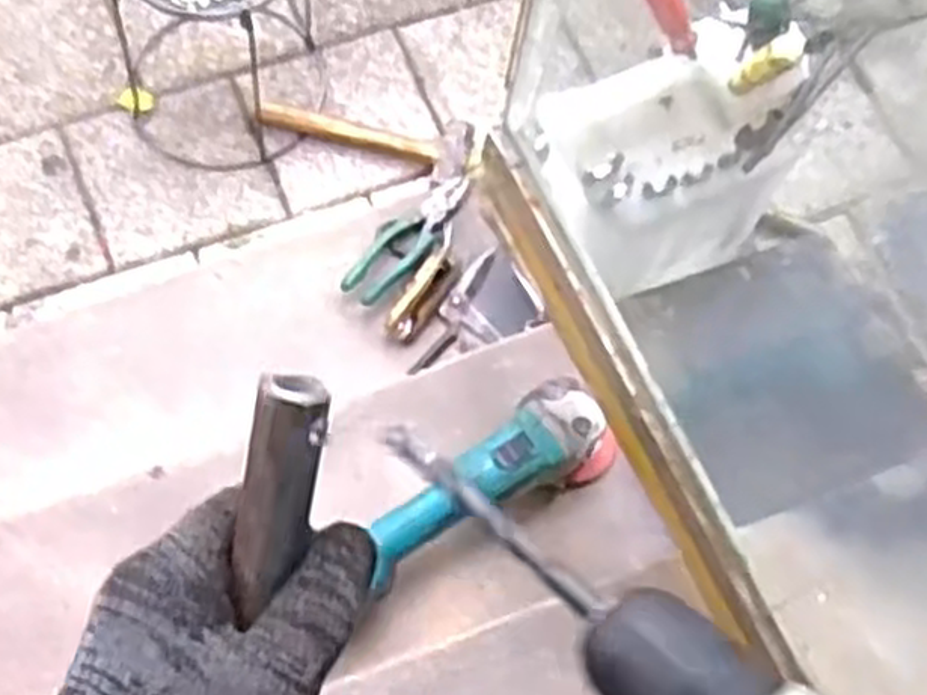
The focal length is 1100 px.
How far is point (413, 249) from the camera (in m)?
1.244
